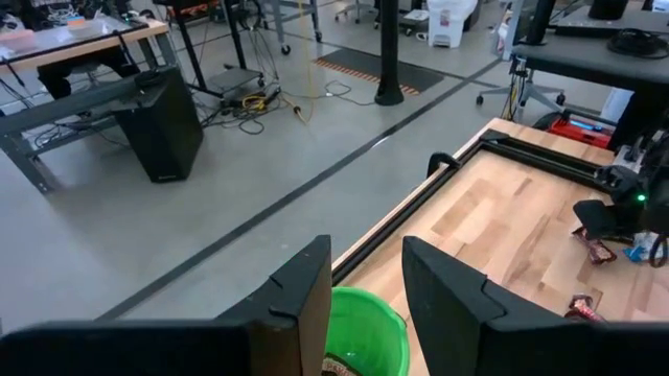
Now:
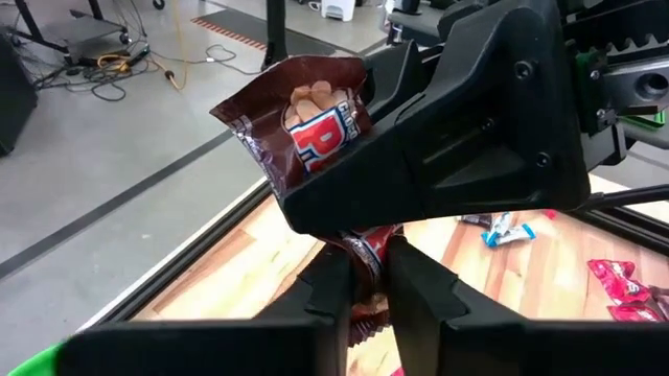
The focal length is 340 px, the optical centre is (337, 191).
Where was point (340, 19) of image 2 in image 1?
[447, 46]
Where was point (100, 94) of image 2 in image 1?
[245, 129]
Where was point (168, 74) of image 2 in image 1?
[296, 109]
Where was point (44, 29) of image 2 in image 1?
[208, 81]
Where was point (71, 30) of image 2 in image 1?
[225, 80]
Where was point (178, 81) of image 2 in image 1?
[304, 115]
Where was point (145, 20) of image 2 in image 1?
[278, 65]
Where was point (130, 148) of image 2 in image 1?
[269, 173]
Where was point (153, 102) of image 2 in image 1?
[285, 134]
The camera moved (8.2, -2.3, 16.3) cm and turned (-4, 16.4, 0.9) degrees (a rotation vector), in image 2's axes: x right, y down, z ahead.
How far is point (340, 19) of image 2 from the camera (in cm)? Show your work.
Match in image 1: (447, 46)
Lens distortion: small
With the camera's turn undone = (447, 46) rotated by (4, -16.4, -0.9) degrees = (345, 24)
Shift in x = 345 − 340 = 5 px, too small to triangulate
Depth by eye ≈ 378.5 cm
